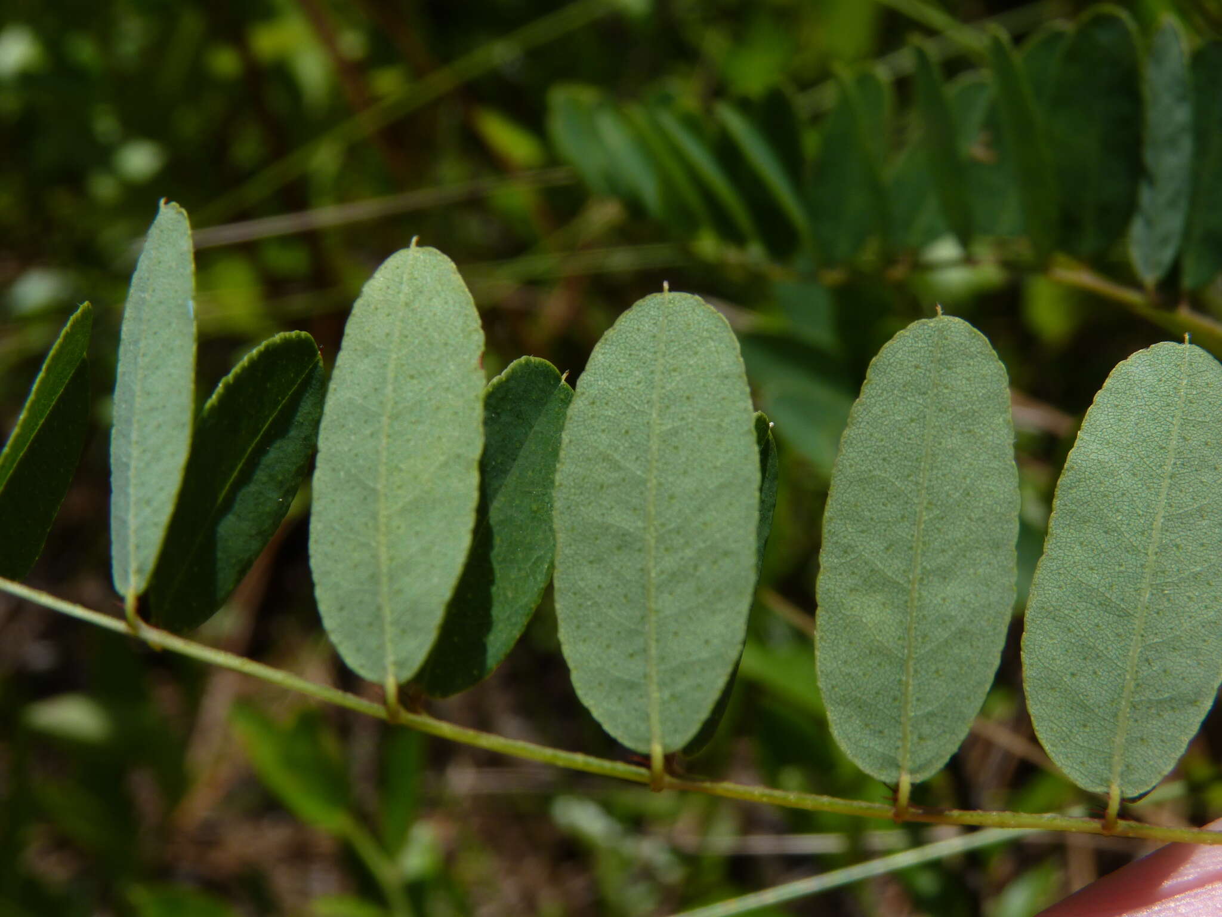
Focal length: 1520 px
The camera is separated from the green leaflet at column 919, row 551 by 7.5 centimetres.
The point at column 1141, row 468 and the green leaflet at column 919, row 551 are 1.2 centimetres apart.
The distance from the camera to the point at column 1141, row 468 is 7.5 centimetres.
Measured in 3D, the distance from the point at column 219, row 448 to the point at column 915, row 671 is 3.7 centimetres.
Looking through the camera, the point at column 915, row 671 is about 7.5 centimetres away.
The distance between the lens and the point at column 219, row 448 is 7.9 centimetres.
